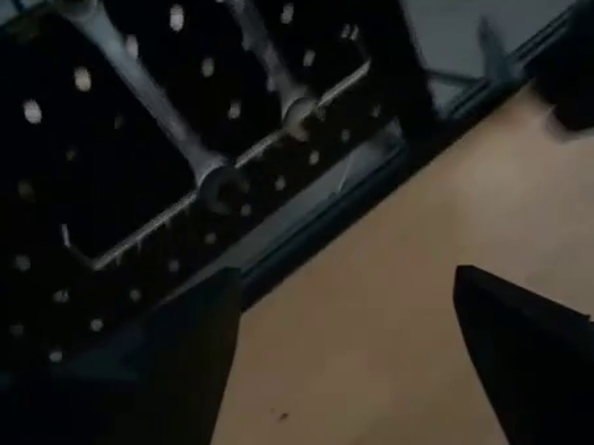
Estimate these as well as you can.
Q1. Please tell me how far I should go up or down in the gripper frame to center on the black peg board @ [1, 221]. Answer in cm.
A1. Down 3.2 cm

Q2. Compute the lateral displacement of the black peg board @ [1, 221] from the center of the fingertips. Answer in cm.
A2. Left 18.5 cm

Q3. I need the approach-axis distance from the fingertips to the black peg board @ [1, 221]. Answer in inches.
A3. 5.0 in

